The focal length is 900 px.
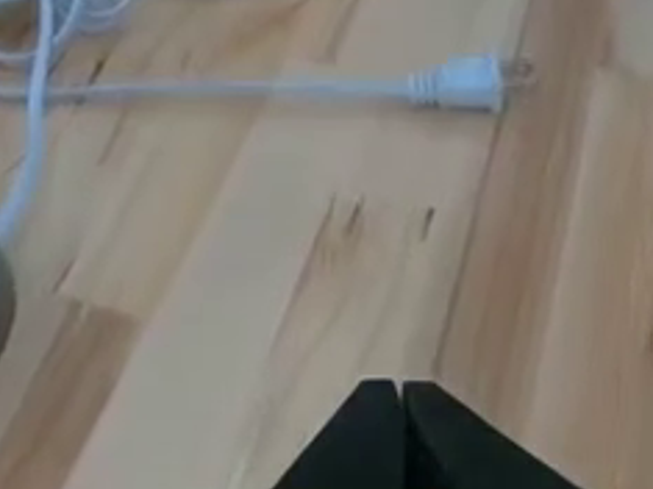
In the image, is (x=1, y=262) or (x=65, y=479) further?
(x=1, y=262)

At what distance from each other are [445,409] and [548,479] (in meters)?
0.020

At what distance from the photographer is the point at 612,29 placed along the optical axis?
0.409 meters

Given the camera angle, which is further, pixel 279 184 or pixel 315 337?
pixel 279 184

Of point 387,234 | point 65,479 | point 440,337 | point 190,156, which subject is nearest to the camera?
point 65,479

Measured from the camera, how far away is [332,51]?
0.405 meters

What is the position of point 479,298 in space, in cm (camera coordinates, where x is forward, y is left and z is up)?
(31.2, -5.3, -1.9)

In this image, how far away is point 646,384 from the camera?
288mm

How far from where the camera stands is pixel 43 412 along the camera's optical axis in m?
0.288

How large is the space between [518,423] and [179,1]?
0.265 meters

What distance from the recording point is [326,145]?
1.195ft

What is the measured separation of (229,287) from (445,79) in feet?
0.418

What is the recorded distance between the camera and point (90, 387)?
11.55 inches

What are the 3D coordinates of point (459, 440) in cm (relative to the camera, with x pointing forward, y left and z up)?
(8.7, -1.3, -1.9)

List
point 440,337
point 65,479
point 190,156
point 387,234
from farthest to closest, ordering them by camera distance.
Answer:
point 190,156, point 387,234, point 440,337, point 65,479

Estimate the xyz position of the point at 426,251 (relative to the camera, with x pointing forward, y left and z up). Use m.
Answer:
(0.327, -0.036, -0.003)

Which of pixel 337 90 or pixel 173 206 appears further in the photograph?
pixel 337 90

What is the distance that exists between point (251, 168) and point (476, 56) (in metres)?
0.116

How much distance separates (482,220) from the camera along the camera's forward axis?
13.20 inches

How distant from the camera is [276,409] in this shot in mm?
286

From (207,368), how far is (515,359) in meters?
0.101

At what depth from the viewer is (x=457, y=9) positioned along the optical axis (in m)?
0.423

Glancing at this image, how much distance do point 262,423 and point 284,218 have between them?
0.286 feet
